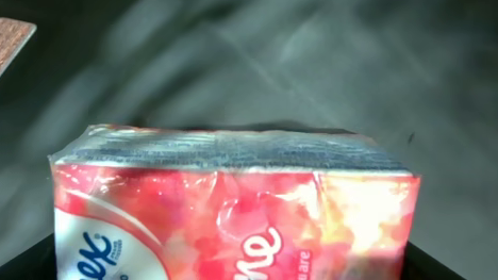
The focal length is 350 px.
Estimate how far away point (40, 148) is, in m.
0.094
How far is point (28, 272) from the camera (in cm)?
6.7
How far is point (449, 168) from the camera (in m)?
0.099
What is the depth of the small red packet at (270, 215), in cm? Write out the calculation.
Real span ≈ 6.5 cm
Edge pixels: (55, 215), (412, 215)
Span in pixels = 412 - 55 = 357 px
Depth = focal length × real span / span in pixels = 350 × 6.5 / 357 = 6.4 cm
